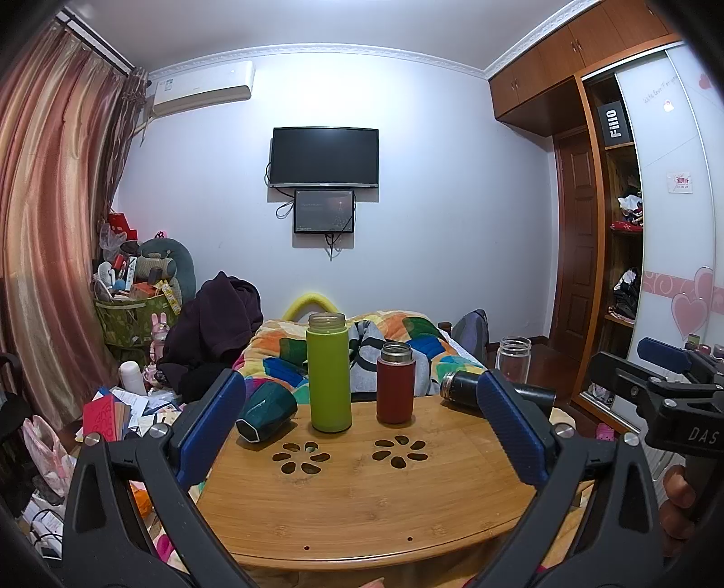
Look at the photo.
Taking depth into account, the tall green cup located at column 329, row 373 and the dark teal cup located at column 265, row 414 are 11.1 cm apart.
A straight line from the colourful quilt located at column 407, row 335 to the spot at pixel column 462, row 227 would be 128.6 cm long.
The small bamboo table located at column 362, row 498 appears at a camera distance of 25.0 cm.
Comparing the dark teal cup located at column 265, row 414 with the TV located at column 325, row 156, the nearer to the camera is the dark teal cup.
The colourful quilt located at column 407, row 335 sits 107.8 cm from the camera.
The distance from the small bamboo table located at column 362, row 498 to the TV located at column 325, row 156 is 187.7 cm.
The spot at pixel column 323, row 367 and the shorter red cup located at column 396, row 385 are 11.4 cm apart.
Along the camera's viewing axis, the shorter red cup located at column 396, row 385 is 40.2 cm out.
